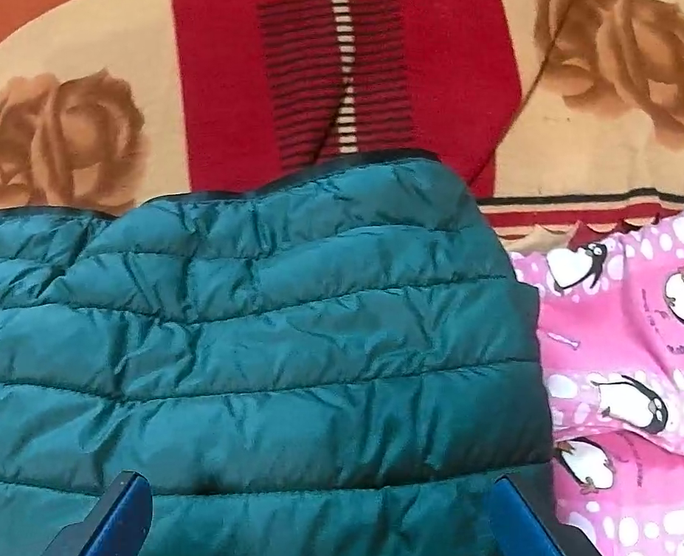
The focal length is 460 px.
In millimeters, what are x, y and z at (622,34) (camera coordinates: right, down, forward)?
(241, -222, 298)

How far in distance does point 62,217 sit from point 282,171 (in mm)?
161

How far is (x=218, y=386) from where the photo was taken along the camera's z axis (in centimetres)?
16.6

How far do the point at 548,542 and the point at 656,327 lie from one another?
0.246m

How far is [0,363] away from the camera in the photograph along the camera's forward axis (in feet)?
0.500

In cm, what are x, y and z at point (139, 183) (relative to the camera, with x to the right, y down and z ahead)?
(-16.3, -8.3, 34.4)

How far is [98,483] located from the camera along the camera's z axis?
0.421 feet

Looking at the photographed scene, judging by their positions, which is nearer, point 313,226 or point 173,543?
point 173,543

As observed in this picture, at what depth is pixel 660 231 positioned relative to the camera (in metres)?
0.273

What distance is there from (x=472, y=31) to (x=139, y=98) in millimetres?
268

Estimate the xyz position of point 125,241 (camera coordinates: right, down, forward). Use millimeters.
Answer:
(-114, -23, 223)

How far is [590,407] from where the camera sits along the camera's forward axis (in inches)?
8.61

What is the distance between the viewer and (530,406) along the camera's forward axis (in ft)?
0.532

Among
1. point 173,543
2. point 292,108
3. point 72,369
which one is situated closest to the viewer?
point 173,543

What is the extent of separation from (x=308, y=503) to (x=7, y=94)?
46.4 cm

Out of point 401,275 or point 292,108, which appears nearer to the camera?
point 401,275

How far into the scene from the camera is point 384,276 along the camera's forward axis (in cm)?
20.6

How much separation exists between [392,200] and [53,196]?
0.310 m

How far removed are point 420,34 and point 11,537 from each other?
38.2cm

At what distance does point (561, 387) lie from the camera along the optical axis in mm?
237

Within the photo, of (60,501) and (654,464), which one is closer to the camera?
(60,501)

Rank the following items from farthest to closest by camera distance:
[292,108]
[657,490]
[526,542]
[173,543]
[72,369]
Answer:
[292,108]
[657,490]
[72,369]
[173,543]
[526,542]

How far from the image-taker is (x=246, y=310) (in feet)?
0.662
